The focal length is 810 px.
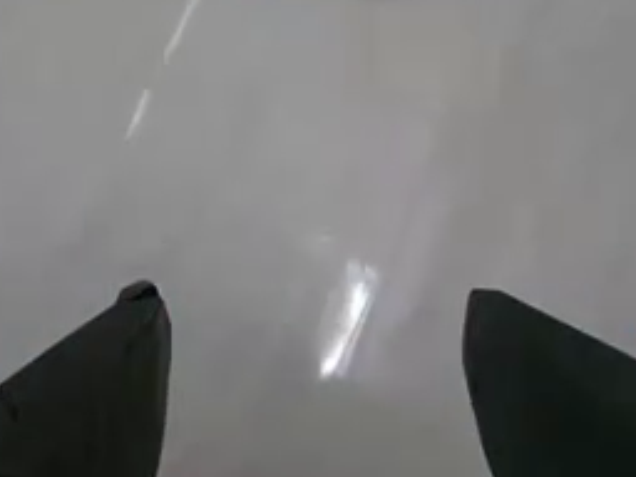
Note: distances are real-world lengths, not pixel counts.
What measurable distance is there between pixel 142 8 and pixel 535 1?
0.10 metres

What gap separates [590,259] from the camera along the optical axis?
0.643 feet

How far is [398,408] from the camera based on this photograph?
0.604 feet

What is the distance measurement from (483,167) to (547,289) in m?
0.03

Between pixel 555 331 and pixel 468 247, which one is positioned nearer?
pixel 555 331

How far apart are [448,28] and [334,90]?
33mm

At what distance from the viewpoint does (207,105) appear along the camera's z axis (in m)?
0.19

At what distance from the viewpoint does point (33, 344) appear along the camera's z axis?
0.566 feet

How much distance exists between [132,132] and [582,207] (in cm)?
10.8

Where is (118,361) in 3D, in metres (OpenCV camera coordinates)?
(-0.020, 0.012, 0.081)

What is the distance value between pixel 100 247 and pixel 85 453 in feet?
0.38

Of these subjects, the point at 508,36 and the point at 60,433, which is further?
the point at 508,36

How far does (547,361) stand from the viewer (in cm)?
8.6

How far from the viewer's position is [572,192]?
198mm

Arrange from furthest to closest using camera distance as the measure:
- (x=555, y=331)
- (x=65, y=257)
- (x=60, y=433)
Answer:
(x=65, y=257) → (x=555, y=331) → (x=60, y=433)

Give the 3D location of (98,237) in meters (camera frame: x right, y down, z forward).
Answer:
(-0.050, 0.000, 0.178)

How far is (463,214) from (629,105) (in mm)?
52

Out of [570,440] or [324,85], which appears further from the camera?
[324,85]

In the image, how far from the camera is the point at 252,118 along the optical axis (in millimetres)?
187

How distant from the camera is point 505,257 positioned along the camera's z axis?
19.3 cm

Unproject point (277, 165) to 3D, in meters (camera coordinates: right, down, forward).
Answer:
(-0.010, -0.017, 0.187)

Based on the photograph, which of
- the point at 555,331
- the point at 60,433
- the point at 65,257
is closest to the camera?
the point at 60,433

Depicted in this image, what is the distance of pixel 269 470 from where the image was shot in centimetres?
17.7
